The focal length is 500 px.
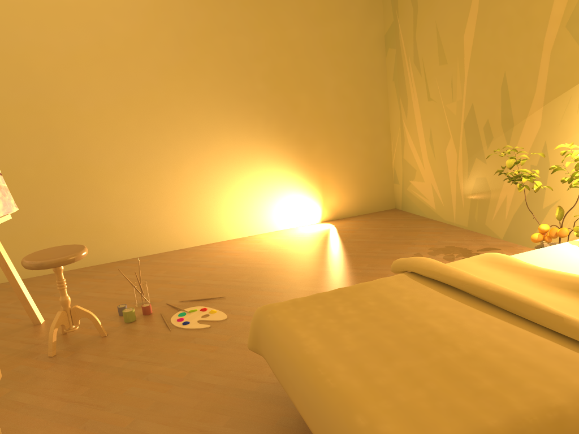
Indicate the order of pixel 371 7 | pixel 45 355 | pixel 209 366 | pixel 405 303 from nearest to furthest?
pixel 405 303
pixel 209 366
pixel 45 355
pixel 371 7

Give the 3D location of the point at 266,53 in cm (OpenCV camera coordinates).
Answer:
(-22, -154, 472)

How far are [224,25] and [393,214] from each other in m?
2.48

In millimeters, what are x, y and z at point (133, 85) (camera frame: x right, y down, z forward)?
(-1367, -1154, 4383)

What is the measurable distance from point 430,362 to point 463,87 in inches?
124

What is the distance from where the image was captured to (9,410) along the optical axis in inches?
90.4

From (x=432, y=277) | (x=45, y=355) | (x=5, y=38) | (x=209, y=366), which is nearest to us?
(x=432, y=277)

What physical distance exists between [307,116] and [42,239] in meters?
2.69

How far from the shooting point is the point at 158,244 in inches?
185

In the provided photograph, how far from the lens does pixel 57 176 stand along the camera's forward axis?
4306 millimetres

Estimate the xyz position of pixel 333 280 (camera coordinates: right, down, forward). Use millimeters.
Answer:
(311, 441, 3508)

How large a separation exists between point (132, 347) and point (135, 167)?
2.13m

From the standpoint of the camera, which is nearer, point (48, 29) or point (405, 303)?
point (405, 303)

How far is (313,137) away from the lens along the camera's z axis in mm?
5026

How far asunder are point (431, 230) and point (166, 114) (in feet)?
8.49

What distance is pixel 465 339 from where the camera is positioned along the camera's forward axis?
1.62 meters

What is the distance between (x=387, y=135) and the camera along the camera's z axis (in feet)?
17.4

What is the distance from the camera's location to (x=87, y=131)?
14.2ft

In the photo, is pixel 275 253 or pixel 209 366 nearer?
pixel 209 366

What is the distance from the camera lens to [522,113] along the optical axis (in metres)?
3.57

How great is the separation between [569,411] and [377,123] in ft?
14.0

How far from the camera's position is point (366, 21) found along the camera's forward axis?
197 inches

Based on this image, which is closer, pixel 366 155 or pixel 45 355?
pixel 45 355
